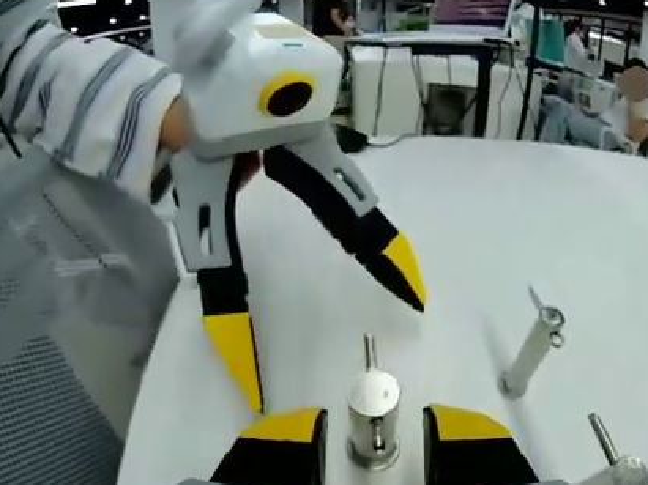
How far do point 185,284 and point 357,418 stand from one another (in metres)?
0.20

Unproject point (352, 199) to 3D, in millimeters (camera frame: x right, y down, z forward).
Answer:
(17, -26, 196)

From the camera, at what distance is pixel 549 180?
0.37m

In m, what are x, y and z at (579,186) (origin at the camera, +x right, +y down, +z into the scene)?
(0.344, -0.083, 0.354)

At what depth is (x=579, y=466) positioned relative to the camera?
10.6cm

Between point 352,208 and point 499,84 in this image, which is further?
point 499,84

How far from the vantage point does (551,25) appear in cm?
115.5

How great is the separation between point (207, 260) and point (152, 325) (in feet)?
0.41

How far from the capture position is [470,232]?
0.29 meters

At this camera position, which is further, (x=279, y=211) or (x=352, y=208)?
(x=279, y=211)

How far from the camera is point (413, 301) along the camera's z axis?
0.20 meters

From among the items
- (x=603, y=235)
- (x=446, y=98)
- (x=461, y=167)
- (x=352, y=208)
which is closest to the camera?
(x=352, y=208)

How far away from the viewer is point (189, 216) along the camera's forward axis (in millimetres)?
152

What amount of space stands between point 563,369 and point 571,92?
9.730ft

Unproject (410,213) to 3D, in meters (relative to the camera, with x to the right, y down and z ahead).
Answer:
(0.084, -0.029, 0.319)

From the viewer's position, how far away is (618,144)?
1355 mm

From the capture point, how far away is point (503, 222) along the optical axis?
0.963 ft

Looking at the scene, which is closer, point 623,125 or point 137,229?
point 137,229

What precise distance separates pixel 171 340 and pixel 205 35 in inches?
7.51

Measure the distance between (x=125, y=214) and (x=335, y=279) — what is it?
18.0 centimetres

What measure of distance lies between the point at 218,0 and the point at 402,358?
21.5 cm

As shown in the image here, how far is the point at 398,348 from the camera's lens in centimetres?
19.3

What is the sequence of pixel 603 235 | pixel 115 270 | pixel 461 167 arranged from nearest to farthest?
pixel 115 270 < pixel 603 235 < pixel 461 167
